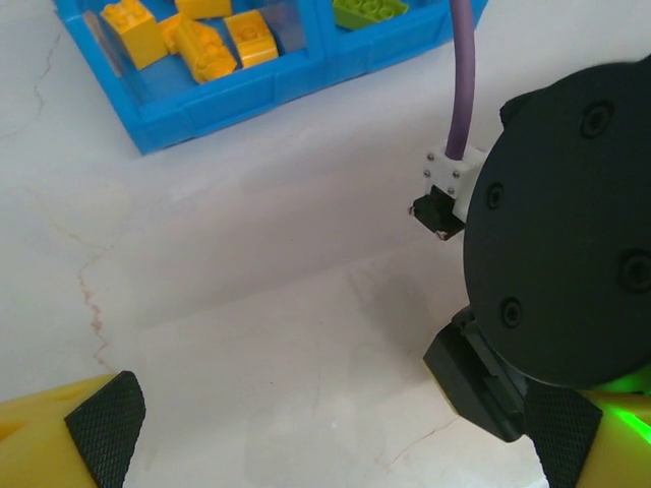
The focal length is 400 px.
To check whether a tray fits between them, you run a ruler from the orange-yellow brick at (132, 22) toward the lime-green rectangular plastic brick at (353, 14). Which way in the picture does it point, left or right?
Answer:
Right.
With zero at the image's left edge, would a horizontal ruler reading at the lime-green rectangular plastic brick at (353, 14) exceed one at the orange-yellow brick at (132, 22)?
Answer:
Yes.
